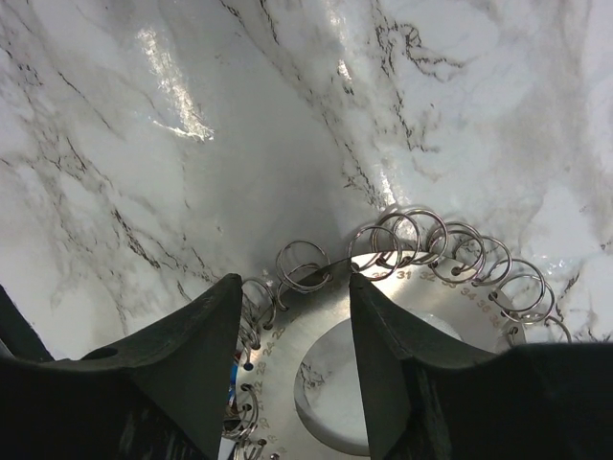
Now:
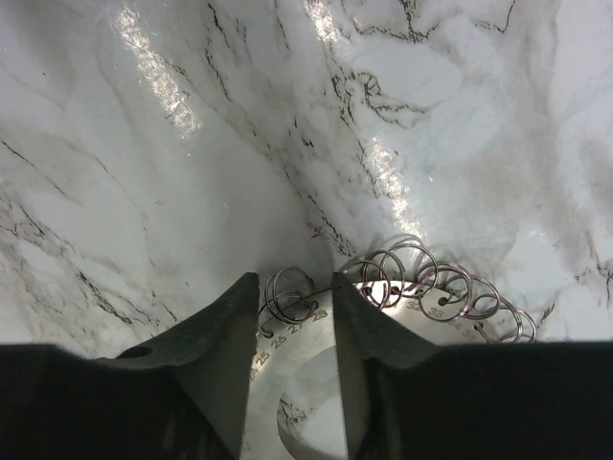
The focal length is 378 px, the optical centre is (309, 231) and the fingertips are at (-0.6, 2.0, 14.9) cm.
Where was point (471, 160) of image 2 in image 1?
[503, 117]
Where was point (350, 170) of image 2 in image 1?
[386, 120]
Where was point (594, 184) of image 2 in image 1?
out of view
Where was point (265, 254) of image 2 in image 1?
[298, 203]
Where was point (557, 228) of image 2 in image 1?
[585, 193]
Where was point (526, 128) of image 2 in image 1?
[558, 89]
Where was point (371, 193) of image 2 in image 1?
[405, 144]
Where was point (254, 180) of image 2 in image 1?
[294, 125]
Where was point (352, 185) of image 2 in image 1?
[388, 135]
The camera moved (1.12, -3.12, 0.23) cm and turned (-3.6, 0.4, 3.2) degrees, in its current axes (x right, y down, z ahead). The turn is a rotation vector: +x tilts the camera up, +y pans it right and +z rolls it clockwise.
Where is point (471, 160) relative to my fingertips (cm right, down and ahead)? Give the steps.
Same point in image 1: (503, 117)
Lens distortion: small
With the camera's turn undone = (503, 117) rotated by (3.6, -0.4, -3.2) degrees = (496, 80)
Shift in y = 80 - 160 = -80 px
Pixels from centre = 80 - 231 = -151 px
Depth = (focal length · move down - pixels from centre · move ahead) / shift = (378 · (-3.12) - (-151) · 0.23) / (-80) = (-1179.36 - (-34.73)) / (-80) = -1144.63 / (-80) = 14.3 cm
Right of the camera = (x - centre x) · depth / focal length = (471 - 309) · 14.3 / 378 = 6.1 cm
Down from the camera = (y - centre y) · depth / focal length = (160 - 231) · 14.3 / 378 = -2.7 cm
Offset = (right, down, depth) - fingertips = (6.1, -2.7, 14.3) - (-0.6, 2.0, 14.9) = (6.7, -4.7, -0.6) cm
Between the fingers? no
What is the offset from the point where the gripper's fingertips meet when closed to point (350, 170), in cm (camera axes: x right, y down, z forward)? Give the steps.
Same point in image 1: (386, 120)
Lens distortion: small
With the camera's turn undone = (386, 120) rotated by (3.6, -0.4, -3.2) degrees = (378, 90)
Shift in y = 90 - 170 = -80 px
Pixels from centre = 90 - 231 = -141 px
Depth = (focal length · move down - pixels from centre · move ahead) / shift = (378 · (-3.12) - (-141) · 0.23) / (-80) = (-1179.36 - (-32.43)) / (-80) = -1146.93 / (-80) = 14.3 cm
Right of the camera = (x - centre x) · depth / focal length = (350 - 309) · 14.3 / 378 = 1.6 cm
Down from the camera = (y - centre y) · depth / focal length = (170 - 231) · 14.3 / 378 = -2.3 cm
Offset = (right, down, depth) - fingertips = (1.6, -2.3, 14.3) - (-0.6, 2.0, 14.9) = (2.2, -4.3, -0.6) cm
Between the fingers? no
